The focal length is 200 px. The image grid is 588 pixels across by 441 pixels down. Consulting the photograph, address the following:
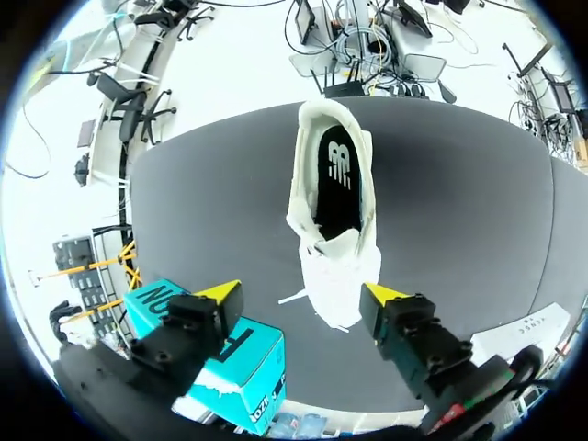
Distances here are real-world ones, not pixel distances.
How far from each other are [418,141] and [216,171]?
0.352m

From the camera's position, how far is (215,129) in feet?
1.116

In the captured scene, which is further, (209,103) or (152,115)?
(152,115)

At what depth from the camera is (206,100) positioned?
4.306ft

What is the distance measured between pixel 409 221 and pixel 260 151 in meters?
0.257

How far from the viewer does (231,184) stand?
33.3cm

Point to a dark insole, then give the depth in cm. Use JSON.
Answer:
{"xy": [338, 175], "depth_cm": 22.4}

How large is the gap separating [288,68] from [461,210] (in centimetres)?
131.1

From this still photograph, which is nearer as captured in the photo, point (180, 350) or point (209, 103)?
point (180, 350)

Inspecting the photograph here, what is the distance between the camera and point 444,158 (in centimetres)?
21.2

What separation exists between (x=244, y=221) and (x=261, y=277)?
104 millimetres

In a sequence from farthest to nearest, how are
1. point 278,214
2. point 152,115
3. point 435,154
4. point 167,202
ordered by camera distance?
point 152,115, point 167,202, point 278,214, point 435,154

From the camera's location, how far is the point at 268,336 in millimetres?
301

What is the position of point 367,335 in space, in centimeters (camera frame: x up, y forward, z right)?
(-20.6, 27.2, 11.9)

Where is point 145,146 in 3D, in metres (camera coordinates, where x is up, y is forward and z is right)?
(0.868, 1.736, -1.897)

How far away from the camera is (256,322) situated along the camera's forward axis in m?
0.343

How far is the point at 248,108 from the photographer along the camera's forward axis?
1155mm

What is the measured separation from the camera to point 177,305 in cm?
6.2
